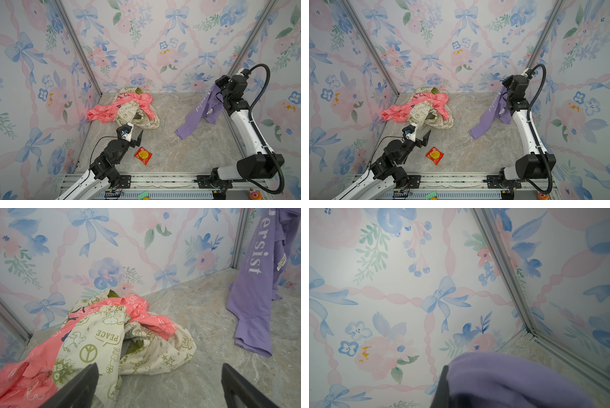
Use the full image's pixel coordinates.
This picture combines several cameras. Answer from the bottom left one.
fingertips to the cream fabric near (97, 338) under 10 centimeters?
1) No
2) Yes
1

